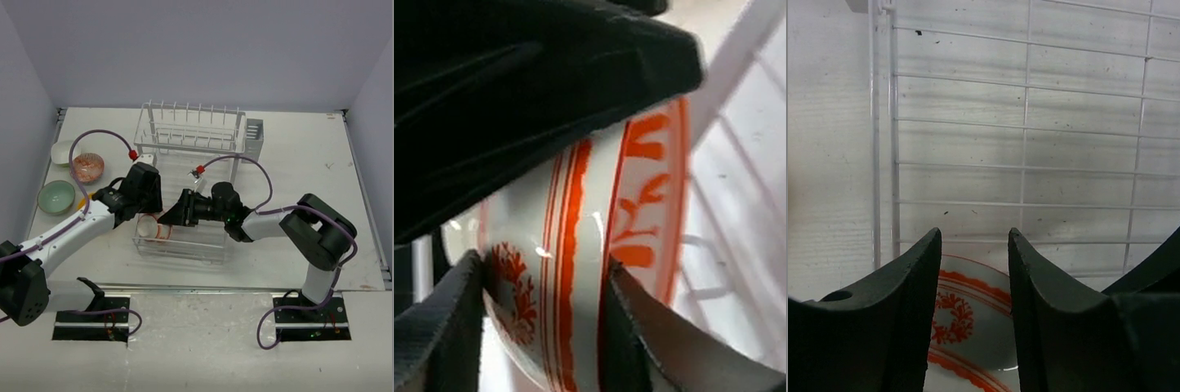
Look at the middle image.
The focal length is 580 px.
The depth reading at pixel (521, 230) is 12.6 cm.
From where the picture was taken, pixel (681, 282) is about 28.9 cm away.
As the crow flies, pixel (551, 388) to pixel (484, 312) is 3.3 cm.
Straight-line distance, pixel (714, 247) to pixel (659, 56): 17.5 cm.
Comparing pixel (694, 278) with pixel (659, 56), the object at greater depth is pixel (694, 278).
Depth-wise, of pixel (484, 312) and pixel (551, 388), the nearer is pixel (484, 312).
